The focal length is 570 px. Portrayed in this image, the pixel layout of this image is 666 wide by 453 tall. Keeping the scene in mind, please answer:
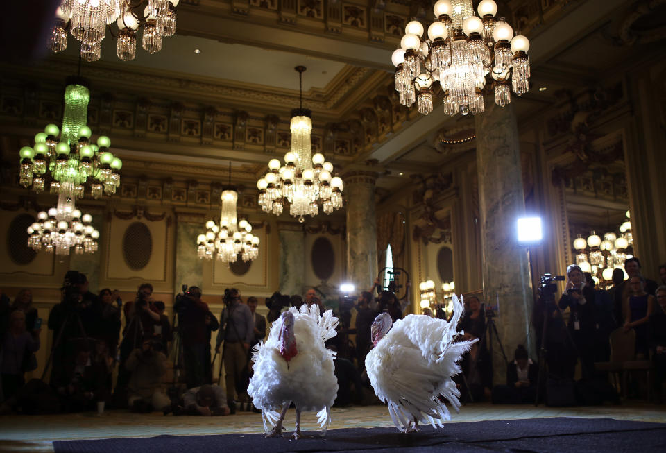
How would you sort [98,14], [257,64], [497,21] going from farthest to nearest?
[257,64] → [497,21] → [98,14]

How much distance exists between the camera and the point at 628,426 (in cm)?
388

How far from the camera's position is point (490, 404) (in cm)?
725

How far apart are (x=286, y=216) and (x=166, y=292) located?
12.7 ft

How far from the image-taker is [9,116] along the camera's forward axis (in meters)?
9.87

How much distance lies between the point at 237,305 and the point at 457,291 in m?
6.08

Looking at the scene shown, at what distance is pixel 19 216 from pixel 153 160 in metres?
3.38

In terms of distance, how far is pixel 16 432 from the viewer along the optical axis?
4477 millimetres

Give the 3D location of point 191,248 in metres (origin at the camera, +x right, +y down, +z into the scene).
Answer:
(-3.67, 0.57, 14.84)

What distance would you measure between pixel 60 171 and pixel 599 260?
371 inches

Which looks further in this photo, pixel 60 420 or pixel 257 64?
pixel 257 64

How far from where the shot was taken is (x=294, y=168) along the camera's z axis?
28.9 feet

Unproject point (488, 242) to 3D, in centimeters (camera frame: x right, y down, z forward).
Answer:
(221, 23, 814)

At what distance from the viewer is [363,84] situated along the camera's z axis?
10586 mm

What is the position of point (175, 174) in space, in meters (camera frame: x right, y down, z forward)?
(-4.05, -1.33, 14.73)

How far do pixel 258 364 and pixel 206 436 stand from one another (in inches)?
23.8

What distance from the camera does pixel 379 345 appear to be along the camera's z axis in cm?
383

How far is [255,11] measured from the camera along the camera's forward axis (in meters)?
7.49

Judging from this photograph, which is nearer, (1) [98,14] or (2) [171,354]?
(1) [98,14]

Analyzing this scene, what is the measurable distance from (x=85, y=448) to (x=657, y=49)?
342 inches

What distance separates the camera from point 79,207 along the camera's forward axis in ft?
45.9

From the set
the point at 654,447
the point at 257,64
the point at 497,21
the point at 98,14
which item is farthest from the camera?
the point at 257,64

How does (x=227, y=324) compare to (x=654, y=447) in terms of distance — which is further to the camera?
(x=227, y=324)
